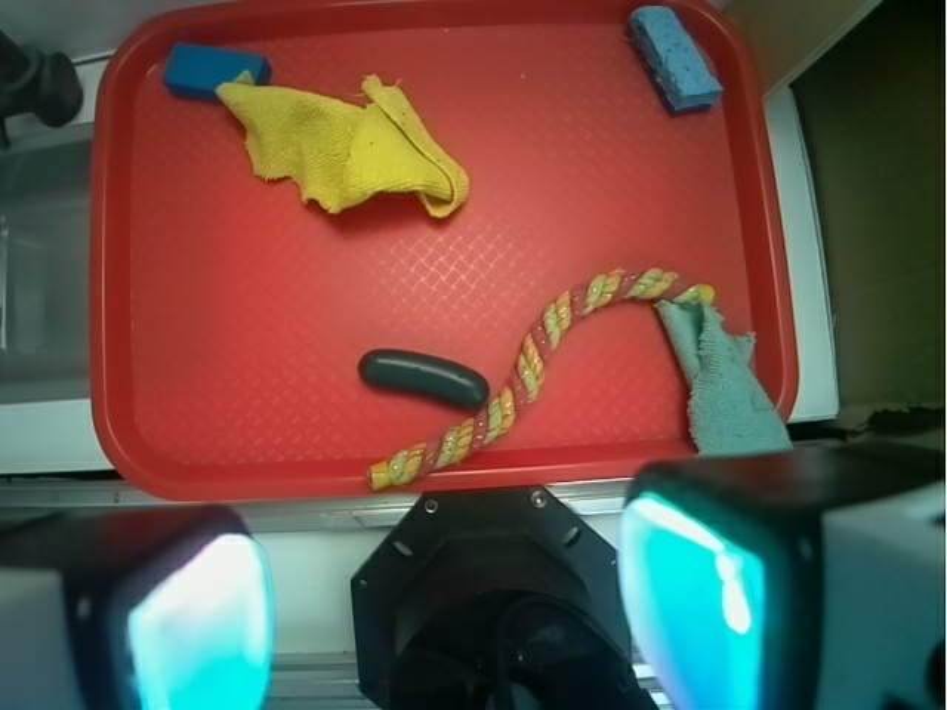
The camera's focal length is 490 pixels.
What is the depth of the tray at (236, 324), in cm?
31.4
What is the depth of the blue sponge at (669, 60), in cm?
32.0
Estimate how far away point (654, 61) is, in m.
0.312
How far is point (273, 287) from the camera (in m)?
0.310
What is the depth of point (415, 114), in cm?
30.6
